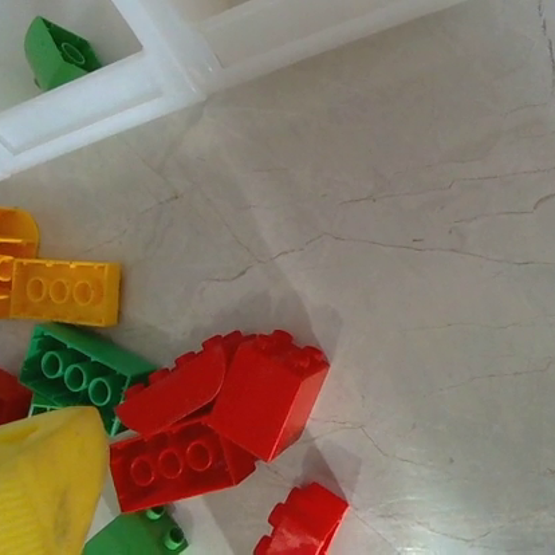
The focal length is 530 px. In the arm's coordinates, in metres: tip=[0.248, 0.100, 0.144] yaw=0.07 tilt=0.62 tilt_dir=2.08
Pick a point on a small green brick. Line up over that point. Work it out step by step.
Small green brick: at (148, 531)
Spot straight below the gripper: (449, 348)
Offset right in the image ≈ -0.141 m
Offset up in the image ≈ -0.087 m
Image right, in the arm's axes = (cos(yaw), sin(yaw)) = (cos(0.07), sin(0.07)) = (0.998, 0.070)
Image up, in the arm's axes = (-sin(yaw), cos(yaw)) = (-0.070, 0.998)
Move = offset right · image right + offset up · image up = -0.141 · (0.998, 0.070) + (-0.087) · (-0.070, 0.998) = (-0.135, -0.097) m
New position = tip + move = (0.248, 0.100) + (-0.135, -0.097) = (0.113, 0.003) m
Distance to move = √((-0.135)² + (-0.097)²) = 0.166 m
Lined up before the move (within 0.02 m)? 0.166 ≥ 0.02, so no
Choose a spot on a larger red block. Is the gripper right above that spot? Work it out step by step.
Larger red block: at (274, 381)
Spot straight below the gripper: (449, 348)
Offset right in the image ≈ -0.066 m
Offset up in the image ≈ -0.011 m
Image right, in the arm's axes = (cos(yaw), sin(yaw)) = (cos(0.07), sin(0.07)) = (0.998, 0.070)
Image up, in the arm's axes = (-sin(yaw), cos(yaw)) = (-0.070, 0.998)
Move = offset right · image right + offset up · image up = -0.066 · (0.998, 0.070) + (-0.011) · (-0.070, 0.998) = (-0.065, -0.016) m
New position = tip + move = (0.248, 0.100) + (-0.065, -0.016) = (0.183, 0.084) m
Distance to move = √((-0.065)² + (-0.016)²) = 0.067 m
Lined up (within 0.02 m)? 0.067 ≥ 0.02, so no
